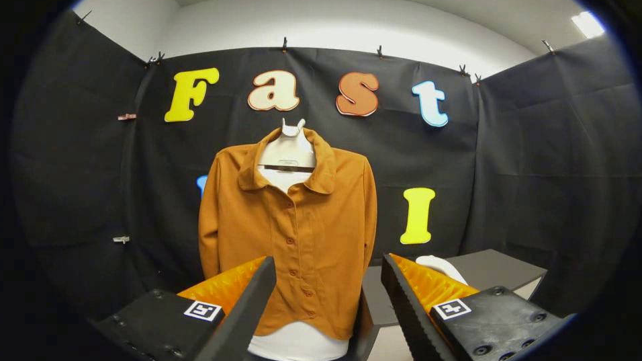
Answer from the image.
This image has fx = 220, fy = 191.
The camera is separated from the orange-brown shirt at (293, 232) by 47.9cm.
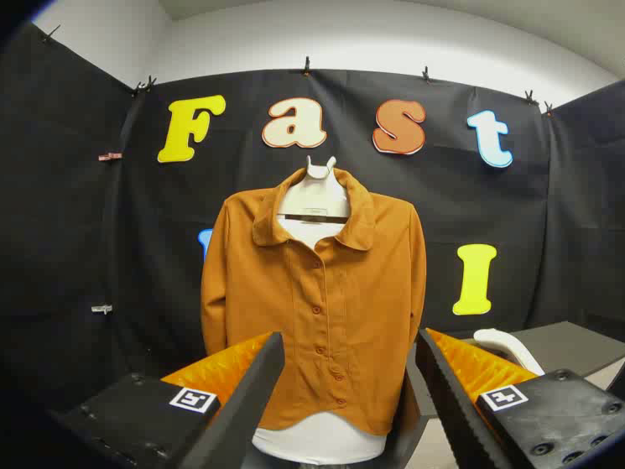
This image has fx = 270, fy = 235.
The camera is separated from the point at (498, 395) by 6.0cm.
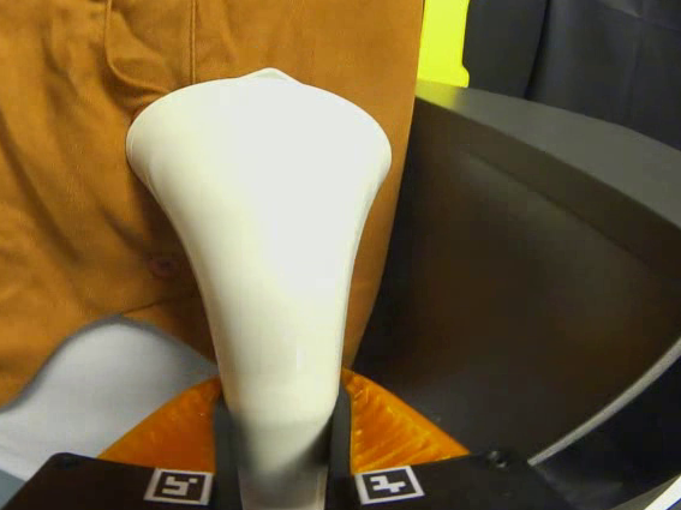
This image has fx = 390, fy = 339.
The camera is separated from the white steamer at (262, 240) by 10.9cm.
